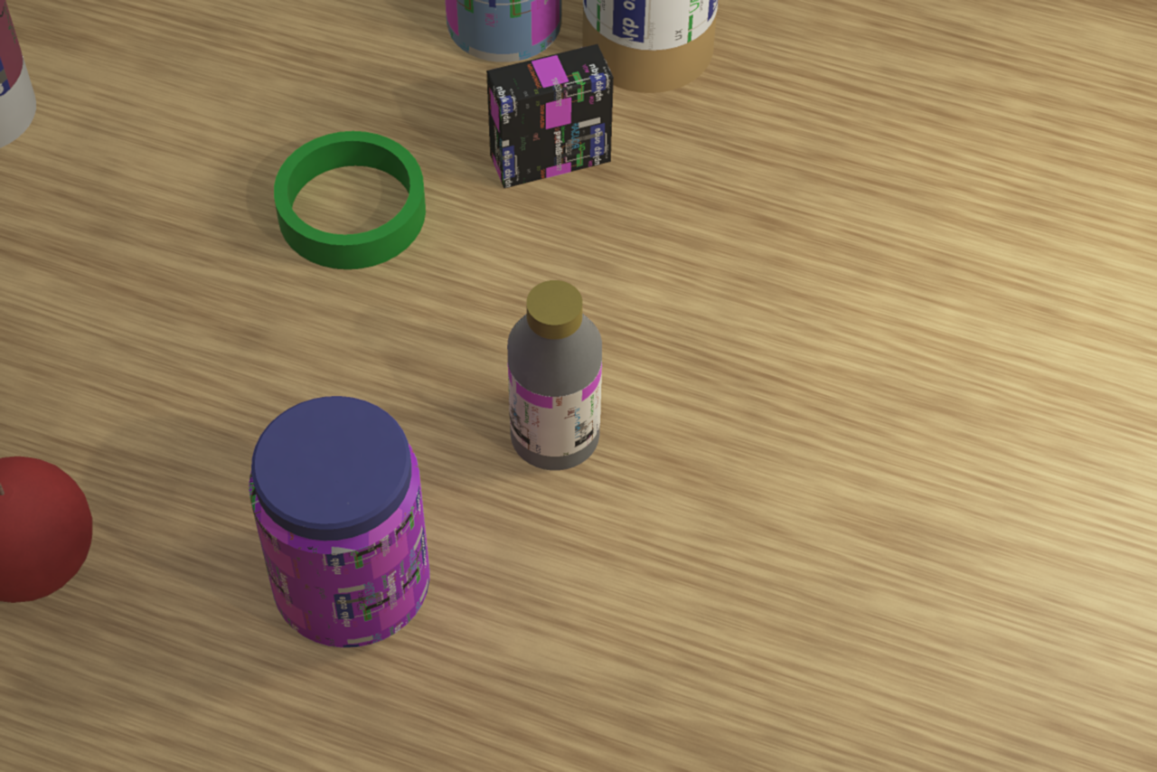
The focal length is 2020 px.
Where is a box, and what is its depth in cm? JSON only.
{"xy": [550, 115], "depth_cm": 123.7}
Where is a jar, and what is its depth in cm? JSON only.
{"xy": [341, 521], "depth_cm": 99.1}
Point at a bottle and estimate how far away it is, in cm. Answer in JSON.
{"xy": [554, 379], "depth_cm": 108.6}
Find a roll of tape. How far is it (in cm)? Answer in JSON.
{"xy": [343, 155], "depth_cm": 128.1}
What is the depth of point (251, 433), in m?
1.17
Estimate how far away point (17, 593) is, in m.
1.07
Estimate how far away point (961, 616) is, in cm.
110.6
